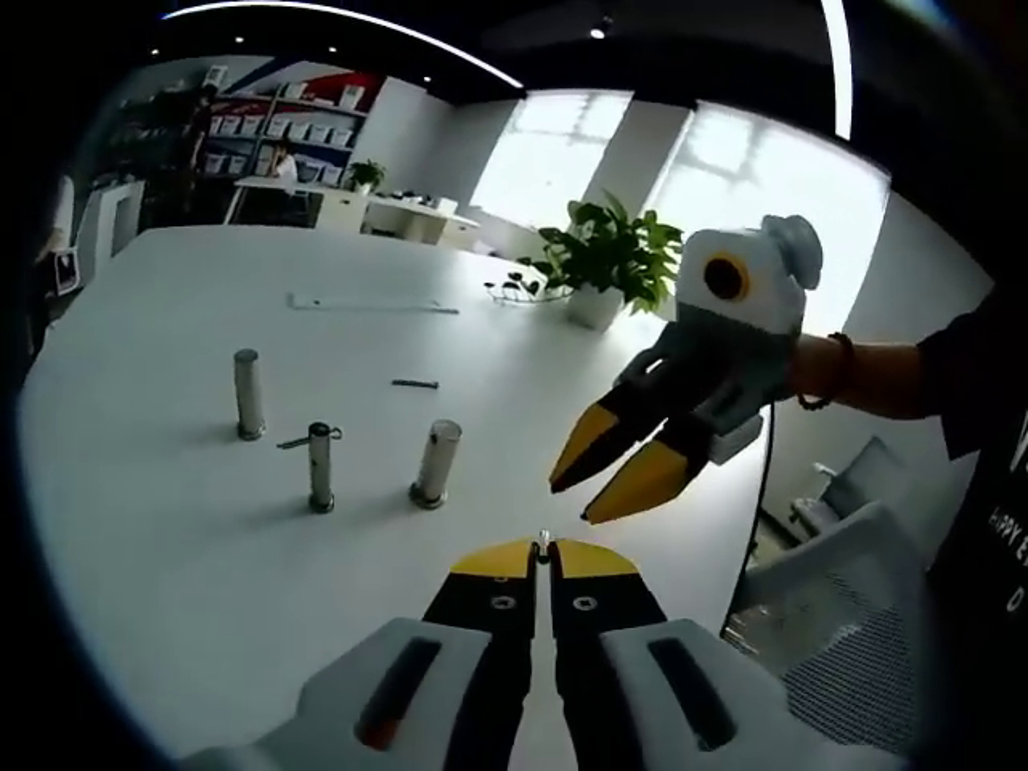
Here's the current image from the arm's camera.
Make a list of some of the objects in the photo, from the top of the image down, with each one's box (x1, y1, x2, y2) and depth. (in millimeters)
green potted plant: [349, 161, 386, 196], 2494 mm
white desk: [223, 177, 479, 249], 2188 mm
green potted plant: [511, 193, 683, 331], 772 mm
silver metal cylinder: [410, 419, 463, 509], 217 mm
silver metal cylinder: [308, 422, 334, 512], 173 mm

